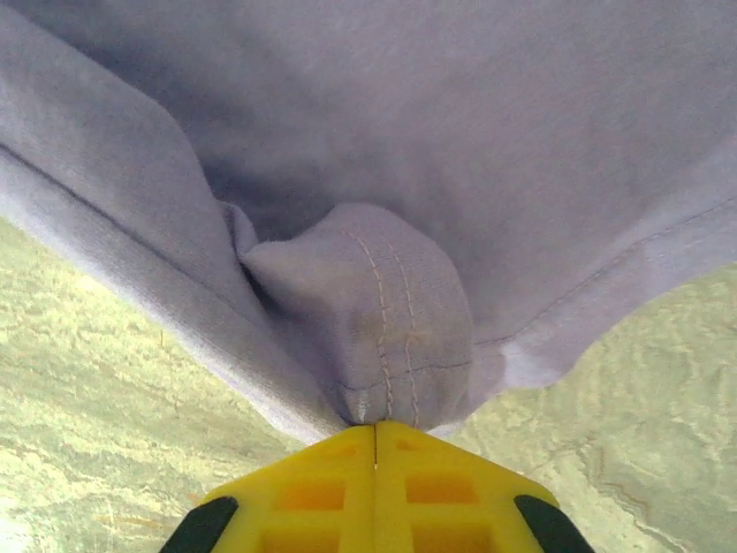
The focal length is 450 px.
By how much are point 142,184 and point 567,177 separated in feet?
0.342

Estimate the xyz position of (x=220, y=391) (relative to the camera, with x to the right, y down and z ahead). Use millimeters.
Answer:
(-50, 38, 149)

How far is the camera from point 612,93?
11.3cm

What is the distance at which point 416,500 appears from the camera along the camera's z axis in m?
0.072

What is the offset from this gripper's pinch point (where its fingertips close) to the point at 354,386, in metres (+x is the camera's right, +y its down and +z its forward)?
(-0.005, -0.011, 0.009)

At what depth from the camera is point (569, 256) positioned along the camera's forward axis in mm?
126

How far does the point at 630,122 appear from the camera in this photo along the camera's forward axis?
0.379 feet

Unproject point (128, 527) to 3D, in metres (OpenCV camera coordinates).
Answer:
(-0.093, 0.096, 0.172)

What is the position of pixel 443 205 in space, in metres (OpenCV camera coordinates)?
(0.020, -0.020, 0.123)

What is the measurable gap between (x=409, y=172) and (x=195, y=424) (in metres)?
0.111

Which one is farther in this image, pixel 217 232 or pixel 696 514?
pixel 696 514

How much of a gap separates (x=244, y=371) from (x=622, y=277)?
0.343 feet

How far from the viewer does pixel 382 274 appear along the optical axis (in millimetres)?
106

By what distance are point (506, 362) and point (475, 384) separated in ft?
0.038

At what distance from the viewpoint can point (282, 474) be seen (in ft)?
0.233

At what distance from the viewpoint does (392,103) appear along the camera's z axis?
11.5 centimetres

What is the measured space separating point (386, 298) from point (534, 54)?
71 mm

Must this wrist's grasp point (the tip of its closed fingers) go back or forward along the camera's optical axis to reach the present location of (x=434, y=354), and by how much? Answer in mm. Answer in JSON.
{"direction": "forward", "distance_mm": 18}

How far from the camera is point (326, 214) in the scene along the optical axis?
124 millimetres

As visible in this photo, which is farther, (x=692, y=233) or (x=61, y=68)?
(x=692, y=233)

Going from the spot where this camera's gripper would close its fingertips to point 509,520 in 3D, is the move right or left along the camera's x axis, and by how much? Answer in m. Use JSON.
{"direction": "right", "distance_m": 0.017}

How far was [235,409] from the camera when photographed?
0.152 meters

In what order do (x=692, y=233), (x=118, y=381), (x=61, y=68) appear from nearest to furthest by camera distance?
(x=61, y=68), (x=692, y=233), (x=118, y=381)

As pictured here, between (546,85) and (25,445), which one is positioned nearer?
(546,85)

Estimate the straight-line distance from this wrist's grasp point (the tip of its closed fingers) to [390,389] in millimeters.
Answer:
15

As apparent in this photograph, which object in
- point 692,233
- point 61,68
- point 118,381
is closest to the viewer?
point 61,68

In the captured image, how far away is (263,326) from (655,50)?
11.8 centimetres
